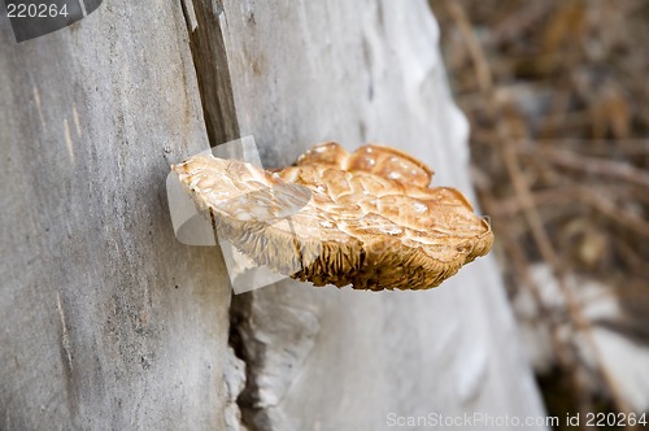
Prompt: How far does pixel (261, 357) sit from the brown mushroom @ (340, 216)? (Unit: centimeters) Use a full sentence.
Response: The estimated distance from pixel (261, 357) to the brown mushroom @ (340, 216) is 10.6 cm.

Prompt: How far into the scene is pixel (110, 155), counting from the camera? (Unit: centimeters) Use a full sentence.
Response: In this image, the depth of pixel (110, 155) is roughly 37.3 cm.

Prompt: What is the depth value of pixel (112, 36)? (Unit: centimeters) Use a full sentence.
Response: The depth of pixel (112, 36) is 37.1 cm.

